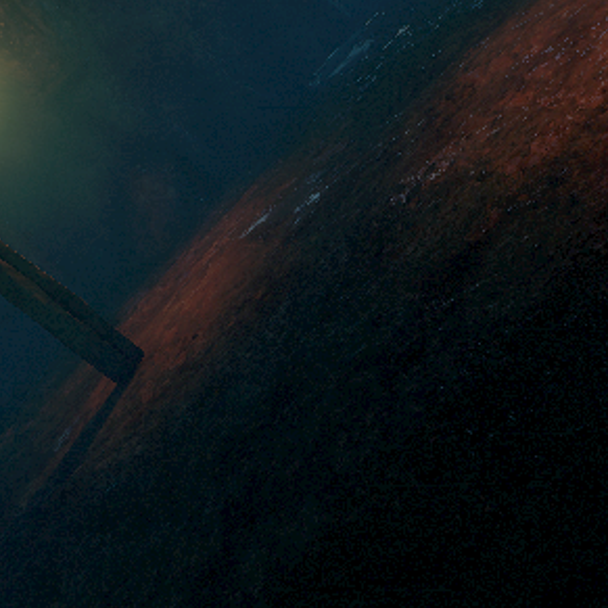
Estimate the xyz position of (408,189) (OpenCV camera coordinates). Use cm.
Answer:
(104, -106, 648)

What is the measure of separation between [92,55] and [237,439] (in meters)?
11.3

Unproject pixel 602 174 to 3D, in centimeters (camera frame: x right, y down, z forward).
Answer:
(200, -85, 432)

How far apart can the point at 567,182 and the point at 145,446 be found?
15.4 feet

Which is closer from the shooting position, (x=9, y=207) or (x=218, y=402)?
(x=218, y=402)

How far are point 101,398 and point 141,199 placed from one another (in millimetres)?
5513

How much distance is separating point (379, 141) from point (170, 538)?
508 cm

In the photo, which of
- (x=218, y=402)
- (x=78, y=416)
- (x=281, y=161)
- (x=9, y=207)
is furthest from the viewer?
(x=9, y=207)

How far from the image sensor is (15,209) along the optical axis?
15.7 meters

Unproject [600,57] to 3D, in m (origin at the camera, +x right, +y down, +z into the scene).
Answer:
(2.50, -2.03, 5.52)

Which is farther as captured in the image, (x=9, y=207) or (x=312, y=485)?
(x=9, y=207)

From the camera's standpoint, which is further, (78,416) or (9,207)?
(9,207)

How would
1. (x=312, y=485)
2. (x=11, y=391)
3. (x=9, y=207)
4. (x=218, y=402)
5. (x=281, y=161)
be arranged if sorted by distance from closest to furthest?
(x=312, y=485) < (x=218, y=402) < (x=281, y=161) < (x=11, y=391) < (x=9, y=207)

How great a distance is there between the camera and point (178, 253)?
12688mm

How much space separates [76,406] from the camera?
33.5 ft

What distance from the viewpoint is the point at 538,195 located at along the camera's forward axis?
4.79m

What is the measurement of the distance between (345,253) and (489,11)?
452 centimetres

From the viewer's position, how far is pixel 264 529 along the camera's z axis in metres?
4.19

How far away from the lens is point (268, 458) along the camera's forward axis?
4795 mm

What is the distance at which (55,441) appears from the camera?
9.68 m

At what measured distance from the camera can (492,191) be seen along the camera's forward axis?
5.28 metres

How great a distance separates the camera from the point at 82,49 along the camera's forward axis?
46.6ft

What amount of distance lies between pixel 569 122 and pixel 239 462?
12.1 feet
